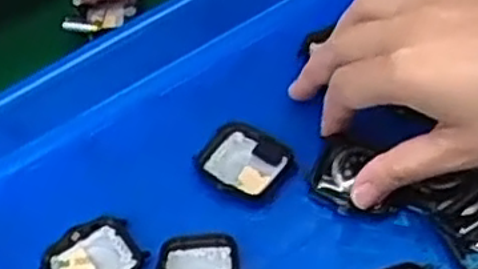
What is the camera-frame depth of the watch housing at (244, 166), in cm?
42.1
